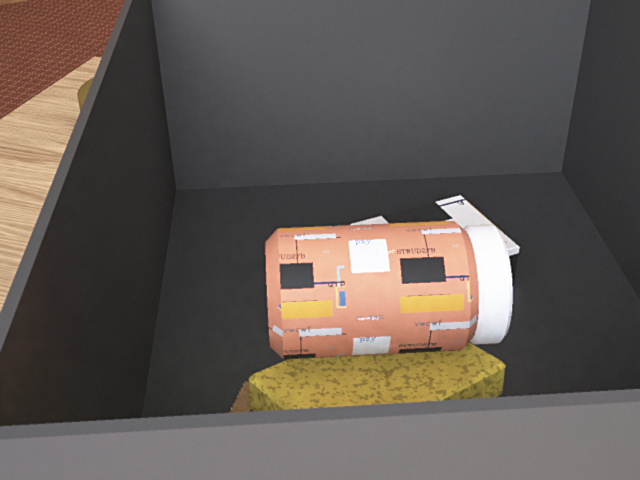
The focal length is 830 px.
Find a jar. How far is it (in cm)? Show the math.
Position in the image: (386, 288)
Opposite edges: (267, 294), (511, 283)
Size in the image = √((511 - 267)² + (294 - 283)²) = 244 px
Physical size ≈ 10.9 cm
Distance from the camera = focal length × physical size / size in the image = 830 × 10.9 / 244 = 37.1 cm
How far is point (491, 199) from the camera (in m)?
0.599
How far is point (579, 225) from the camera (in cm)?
56.9
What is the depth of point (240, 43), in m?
0.557
